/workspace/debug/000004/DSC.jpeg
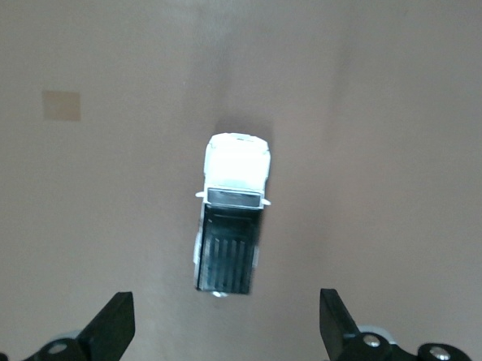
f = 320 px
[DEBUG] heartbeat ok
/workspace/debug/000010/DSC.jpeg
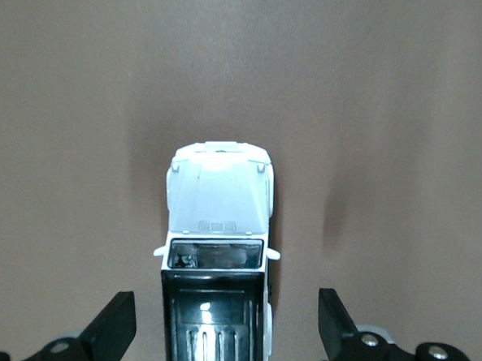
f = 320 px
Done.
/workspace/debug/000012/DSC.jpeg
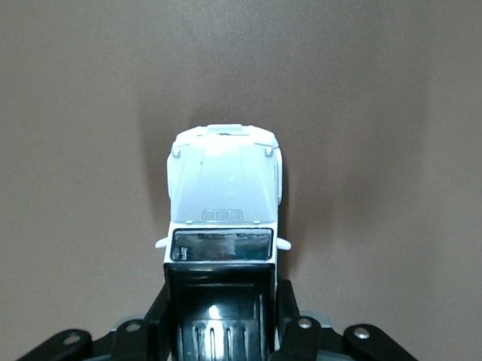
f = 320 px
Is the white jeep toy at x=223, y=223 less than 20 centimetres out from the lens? yes
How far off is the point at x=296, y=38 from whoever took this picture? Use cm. Looks like 14.4 centimetres.
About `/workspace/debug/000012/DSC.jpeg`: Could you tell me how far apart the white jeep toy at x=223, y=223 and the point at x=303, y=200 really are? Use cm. I'd say 4.8 centimetres.
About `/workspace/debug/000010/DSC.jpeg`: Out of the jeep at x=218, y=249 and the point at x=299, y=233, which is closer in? The jeep at x=218, y=249 is in front.
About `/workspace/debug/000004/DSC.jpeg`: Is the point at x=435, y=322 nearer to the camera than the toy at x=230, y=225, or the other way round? Closer: the toy at x=230, y=225
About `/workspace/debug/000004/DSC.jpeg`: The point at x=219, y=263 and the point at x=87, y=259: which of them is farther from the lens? My answer is the point at x=87, y=259.
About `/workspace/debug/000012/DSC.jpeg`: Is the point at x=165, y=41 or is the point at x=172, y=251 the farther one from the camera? Farther: the point at x=165, y=41
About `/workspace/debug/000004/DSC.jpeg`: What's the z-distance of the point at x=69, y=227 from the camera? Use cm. About 27.7 centimetres.
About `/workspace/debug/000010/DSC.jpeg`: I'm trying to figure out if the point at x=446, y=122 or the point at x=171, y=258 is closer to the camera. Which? The closer one is the point at x=171, y=258.
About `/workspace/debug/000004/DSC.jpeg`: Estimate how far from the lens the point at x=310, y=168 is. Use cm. The point at x=310, y=168 sits about 27.5 centimetres away.
